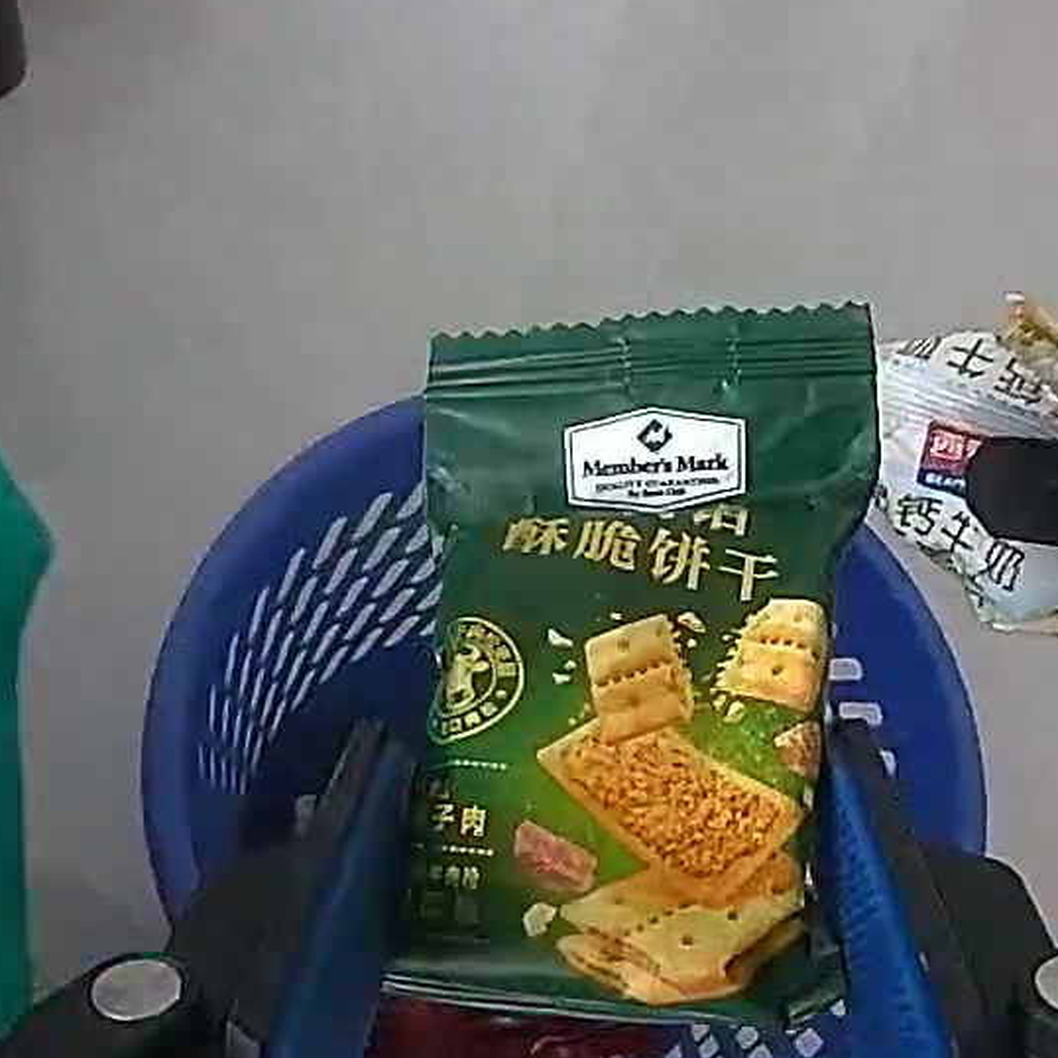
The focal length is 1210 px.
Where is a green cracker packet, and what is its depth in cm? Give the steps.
Position in the image: (649, 612)
Edge pixels: (621, 1016), (653, 314)
Size in pixels = √((653 − 621)² + (1016 − 314)²) = 703 px
Physical size ≈ 6.9 cm
Depth = focal length × physical size ÷ size in pixels = 1210 × 6.9 ÷ 703 = 11.9 cm
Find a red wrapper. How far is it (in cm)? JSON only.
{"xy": [502, 1055], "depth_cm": 44.9}
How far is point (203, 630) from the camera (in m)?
0.315
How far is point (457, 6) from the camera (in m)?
0.834
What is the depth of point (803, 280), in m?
0.795
